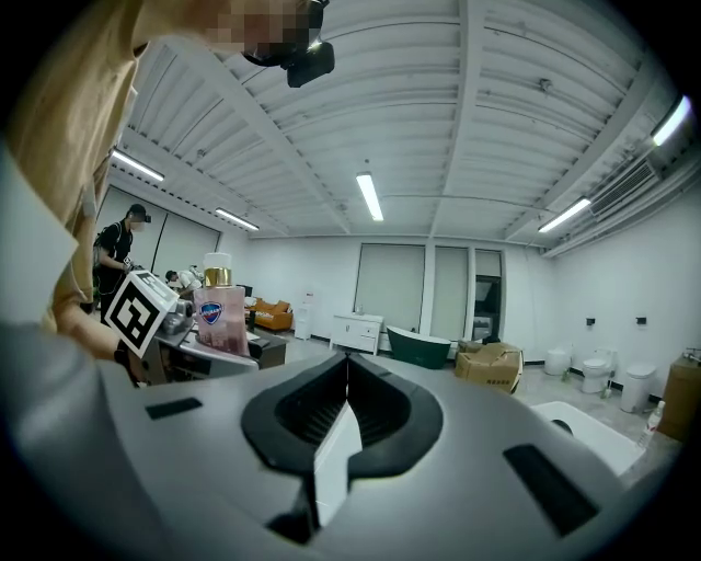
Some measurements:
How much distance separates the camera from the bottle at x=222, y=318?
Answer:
I'd say 0.16 m.
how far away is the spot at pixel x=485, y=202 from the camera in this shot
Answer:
Around 2.08 m.
